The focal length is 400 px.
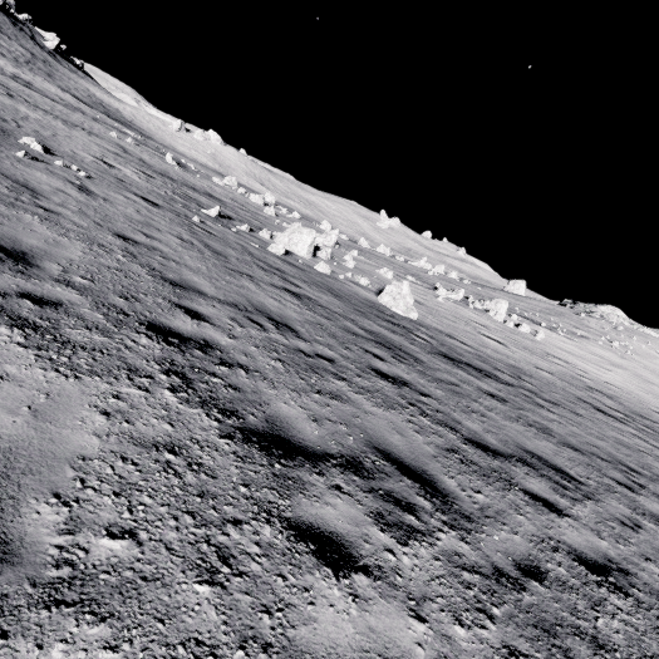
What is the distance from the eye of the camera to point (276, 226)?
25925 millimetres

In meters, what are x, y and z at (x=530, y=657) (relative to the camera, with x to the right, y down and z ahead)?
(1.49, 2.40, 3.06)

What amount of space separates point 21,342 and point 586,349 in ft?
121

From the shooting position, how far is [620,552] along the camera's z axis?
5.39m

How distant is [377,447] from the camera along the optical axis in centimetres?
495

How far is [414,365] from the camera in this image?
375 inches

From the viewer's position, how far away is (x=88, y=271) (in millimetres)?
5786

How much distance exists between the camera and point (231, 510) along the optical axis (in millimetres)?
3037

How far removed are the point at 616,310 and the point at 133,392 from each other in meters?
68.0

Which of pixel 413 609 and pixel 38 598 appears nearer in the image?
pixel 38 598

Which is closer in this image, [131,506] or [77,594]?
[77,594]

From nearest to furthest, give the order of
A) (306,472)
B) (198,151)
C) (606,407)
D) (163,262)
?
(306,472) < (163,262) < (606,407) < (198,151)

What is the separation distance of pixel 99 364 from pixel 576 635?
4857 mm

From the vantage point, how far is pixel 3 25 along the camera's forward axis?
66.9 metres

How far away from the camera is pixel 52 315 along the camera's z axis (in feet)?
14.1

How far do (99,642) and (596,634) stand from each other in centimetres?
401

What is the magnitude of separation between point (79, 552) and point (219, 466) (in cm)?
119

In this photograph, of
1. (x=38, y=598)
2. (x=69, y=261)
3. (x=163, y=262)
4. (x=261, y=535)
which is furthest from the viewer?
(x=163, y=262)

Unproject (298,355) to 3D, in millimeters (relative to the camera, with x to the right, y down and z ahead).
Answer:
(-497, 409, 6574)

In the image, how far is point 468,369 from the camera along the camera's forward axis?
472 inches

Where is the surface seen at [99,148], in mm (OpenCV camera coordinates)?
(-11603, -9204, 20250)

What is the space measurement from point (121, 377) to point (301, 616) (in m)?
2.58

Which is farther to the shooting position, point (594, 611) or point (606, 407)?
point (606, 407)
